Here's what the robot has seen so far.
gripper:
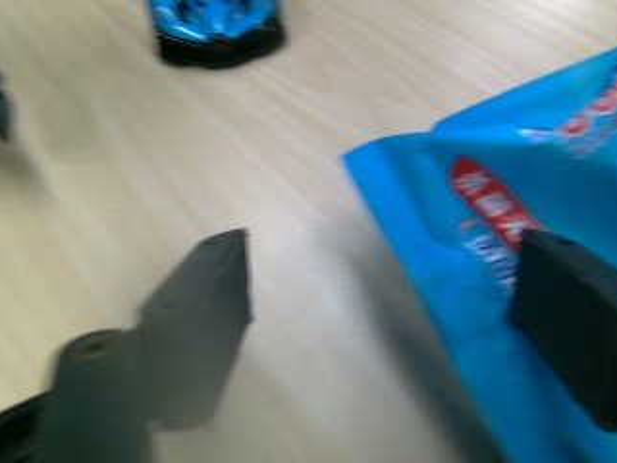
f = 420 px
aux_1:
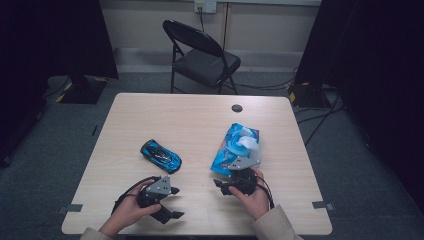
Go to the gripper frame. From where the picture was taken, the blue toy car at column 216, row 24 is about 0.206 m away.
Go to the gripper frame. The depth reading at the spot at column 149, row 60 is 0.224 m.
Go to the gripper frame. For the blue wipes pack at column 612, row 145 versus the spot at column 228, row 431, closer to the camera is the blue wipes pack at column 612, row 145.
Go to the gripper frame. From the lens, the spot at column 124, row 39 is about 0.237 m away.
